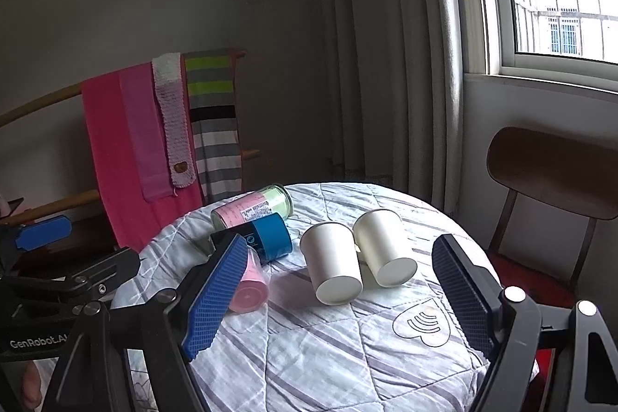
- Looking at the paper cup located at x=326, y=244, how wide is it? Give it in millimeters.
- I'd put it at 57mm.
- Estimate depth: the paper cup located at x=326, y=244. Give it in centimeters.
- That's 32.3cm.
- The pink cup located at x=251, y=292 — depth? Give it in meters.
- The camera is 0.288m from the pink cup located at x=251, y=292.
